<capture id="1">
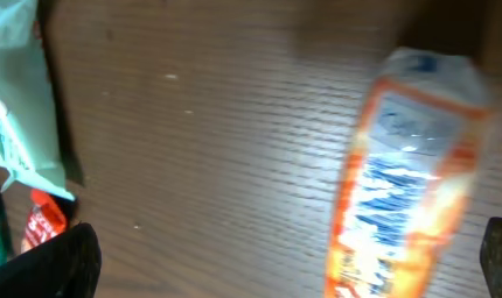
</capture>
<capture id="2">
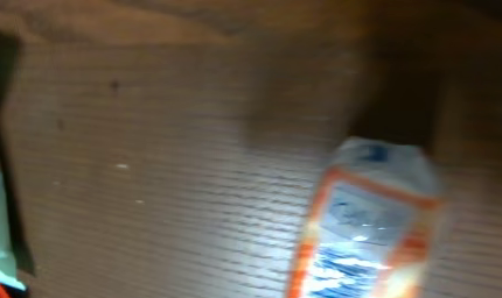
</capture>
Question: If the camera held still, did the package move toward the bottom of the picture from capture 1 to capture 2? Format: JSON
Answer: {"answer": "yes"}

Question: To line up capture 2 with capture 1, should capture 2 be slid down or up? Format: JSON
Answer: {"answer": "up"}

